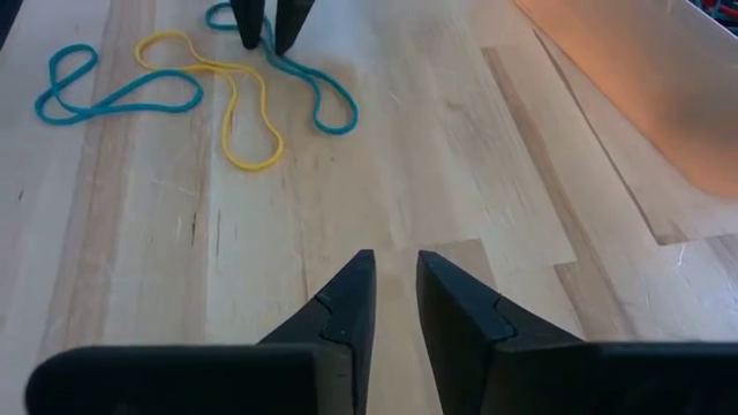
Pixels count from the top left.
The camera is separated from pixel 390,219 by 8 inches.
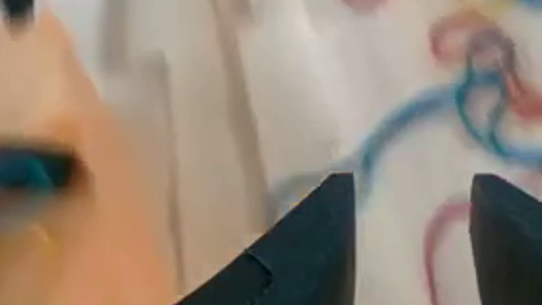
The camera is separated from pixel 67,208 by 13 inches.
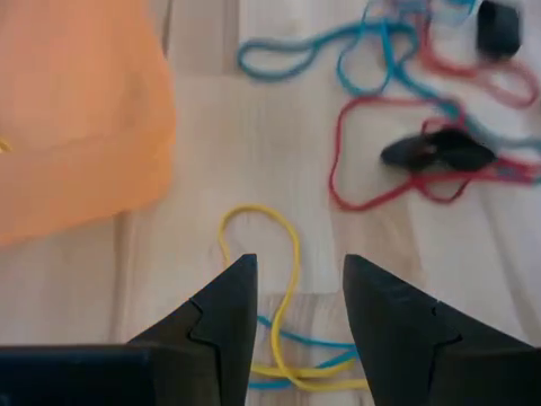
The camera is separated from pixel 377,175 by 8 inches.
